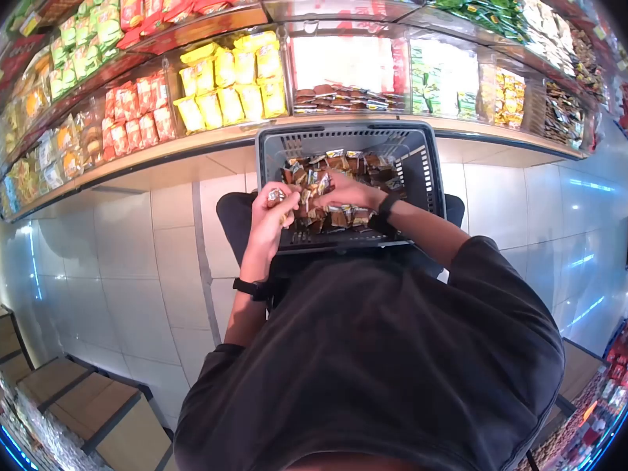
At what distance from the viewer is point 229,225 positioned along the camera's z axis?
2.110 ft

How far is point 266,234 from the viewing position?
0.419 m

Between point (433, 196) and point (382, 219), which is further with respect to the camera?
point (433, 196)

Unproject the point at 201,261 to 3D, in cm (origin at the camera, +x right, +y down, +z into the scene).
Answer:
(-58.5, 13.7, 115.7)

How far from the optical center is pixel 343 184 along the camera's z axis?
1.756 ft

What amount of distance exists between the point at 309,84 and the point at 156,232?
1.127 metres

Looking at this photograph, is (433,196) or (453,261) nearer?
(453,261)

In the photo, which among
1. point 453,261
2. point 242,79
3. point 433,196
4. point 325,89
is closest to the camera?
point 453,261

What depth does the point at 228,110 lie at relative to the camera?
513 millimetres

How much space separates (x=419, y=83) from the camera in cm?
53.2

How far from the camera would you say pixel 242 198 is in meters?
0.627

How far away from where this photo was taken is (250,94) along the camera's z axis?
1.639ft

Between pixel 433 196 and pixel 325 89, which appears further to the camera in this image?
pixel 433 196

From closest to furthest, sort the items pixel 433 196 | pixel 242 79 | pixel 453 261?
pixel 453 261
pixel 242 79
pixel 433 196

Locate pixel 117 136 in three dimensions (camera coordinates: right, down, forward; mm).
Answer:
(-569, -292, 487)

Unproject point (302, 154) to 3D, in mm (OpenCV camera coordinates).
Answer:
(-36, -261, 752)

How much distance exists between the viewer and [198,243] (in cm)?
115.9

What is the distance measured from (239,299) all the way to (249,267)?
0.214 ft

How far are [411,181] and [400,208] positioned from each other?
1.054 feet

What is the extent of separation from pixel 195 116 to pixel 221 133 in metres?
0.091

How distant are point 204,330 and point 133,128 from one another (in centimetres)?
108.5

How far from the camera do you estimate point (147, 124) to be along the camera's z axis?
0.493m

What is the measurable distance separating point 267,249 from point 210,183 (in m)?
0.867
